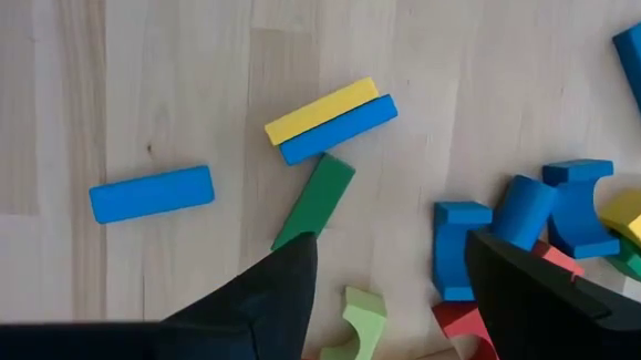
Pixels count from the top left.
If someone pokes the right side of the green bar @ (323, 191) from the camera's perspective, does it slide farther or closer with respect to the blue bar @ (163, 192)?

closer

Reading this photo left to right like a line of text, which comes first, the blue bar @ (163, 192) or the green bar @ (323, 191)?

the blue bar

